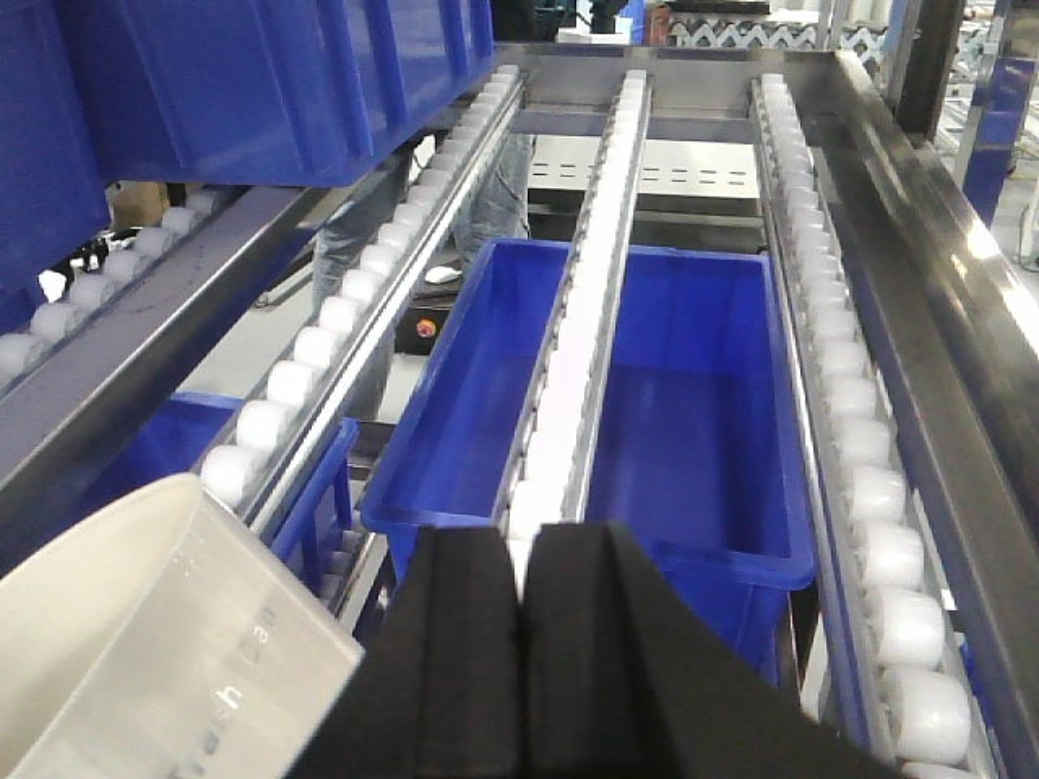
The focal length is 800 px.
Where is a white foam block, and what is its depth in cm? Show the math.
Pixel: (929, 705)
Edge pixels: (892, 716), (970, 716)
Size in pixels = 970 − 892 = 78 px
Actual size ≈ 2.5 cm
Depth = focal length × actual size / size in pixels = 800 × 2.5 / 78 = 25.6 cm
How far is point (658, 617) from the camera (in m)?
0.090
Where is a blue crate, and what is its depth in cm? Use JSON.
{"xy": [698, 455], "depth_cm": 85.1}
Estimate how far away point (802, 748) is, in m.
0.067
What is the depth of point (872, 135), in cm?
71.1
